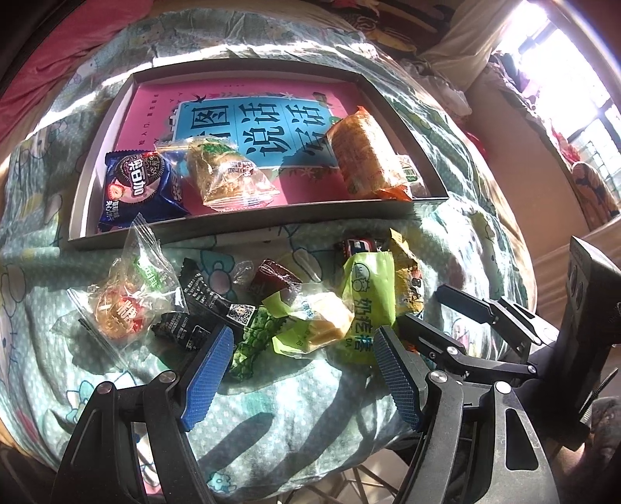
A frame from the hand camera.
Is the spot at x=338, y=107 in excess of 10cm from the lens? Answer yes or no.
Answer: yes
Straight-line distance, the spot at x=224, y=254 to the spot at x=223, y=380?
Answer: ~7.8cm
How far is the spot at x=338, y=107 away from the spot at x=204, y=316?
Answer: ~26.4cm
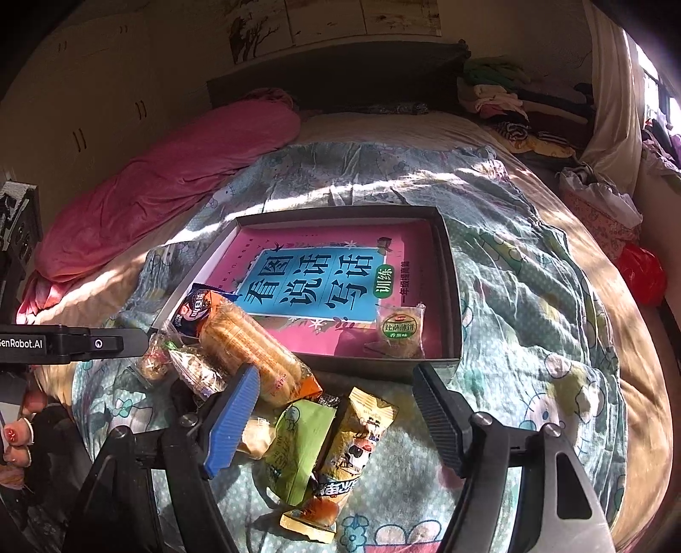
Is the spot at x=439, y=337 in excess of 50cm from the lens? Answer yes or no.
Answer: no
Straight-line distance, the spot at x=221, y=195 to the spot at x=524, y=121?
Answer: ~155.9cm
How far is the spot at x=439, y=337 away from the spot at x=522, y=375?
Answer: ~8.5cm
